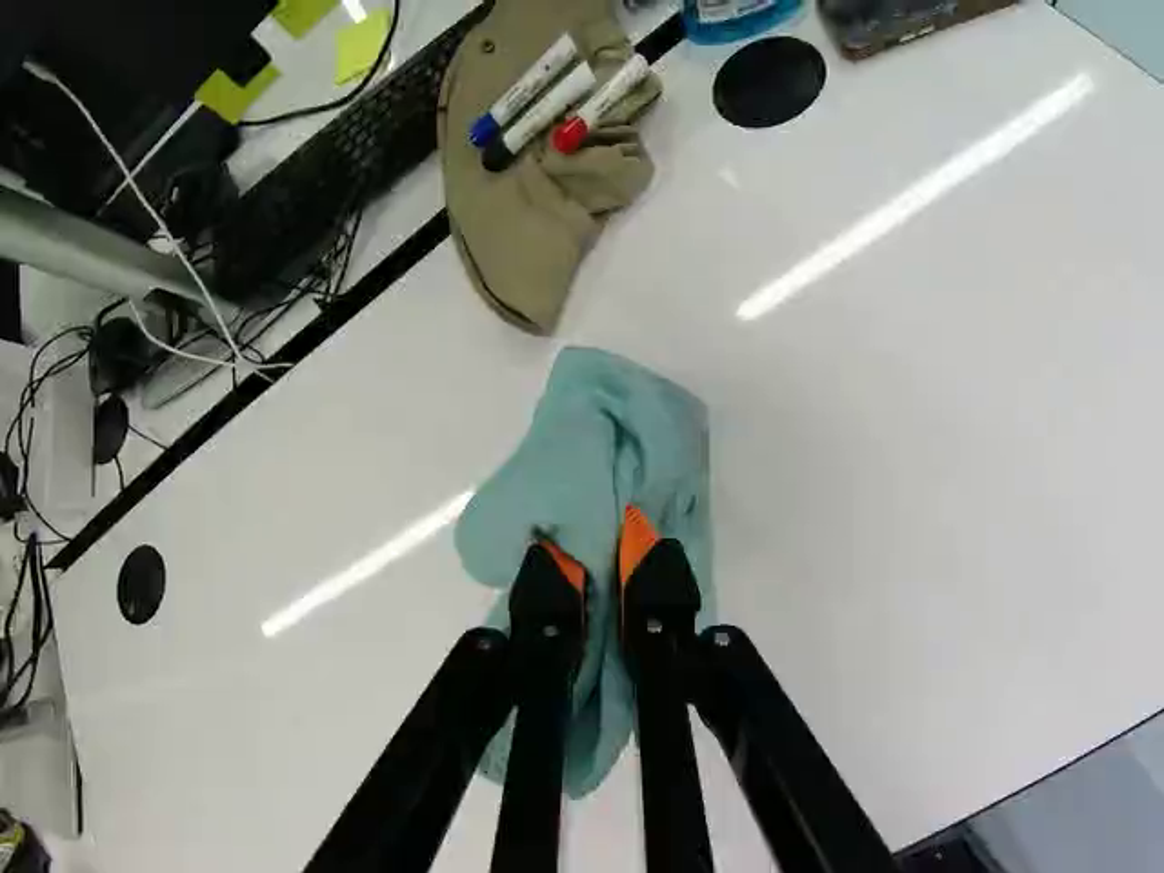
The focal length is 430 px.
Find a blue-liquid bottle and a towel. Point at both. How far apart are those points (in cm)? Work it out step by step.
Blue-liquid bottle: pixel (713, 22), depth ≈ 36.2 cm
Towel: pixel (615, 437), depth ≈ 18.0 cm
Offset across the image ≈ 37.1 cm
Depth offset = 36.2 - 18.0 = 18.2 cm
Straight-line distance = √(offset across the image² + depth offset²) = √(37.1² + 18.2²) = 41.3 cm
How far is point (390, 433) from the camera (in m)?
0.422
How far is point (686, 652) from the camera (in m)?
0.120
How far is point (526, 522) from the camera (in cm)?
16.5
